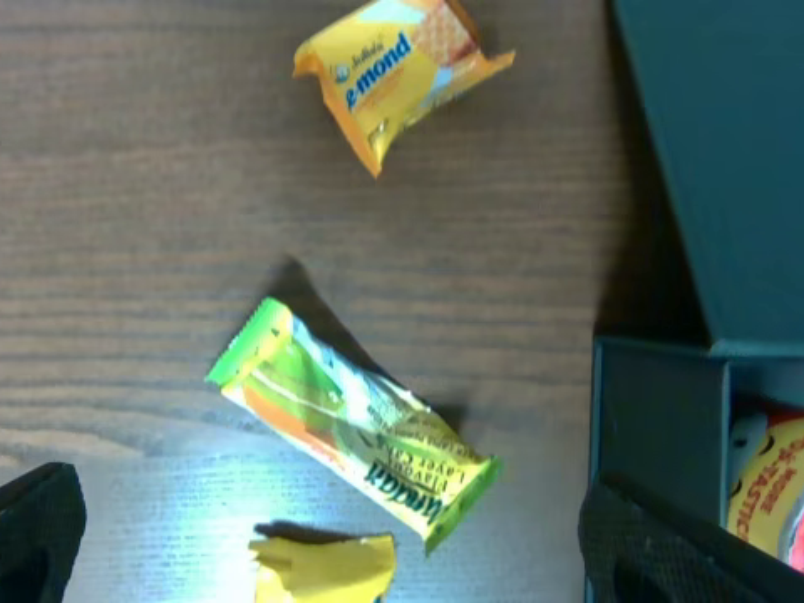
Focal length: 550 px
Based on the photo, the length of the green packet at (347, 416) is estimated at 5 inches.
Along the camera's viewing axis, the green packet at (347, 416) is 9 inches out.
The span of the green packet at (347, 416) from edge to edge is 2 inches.
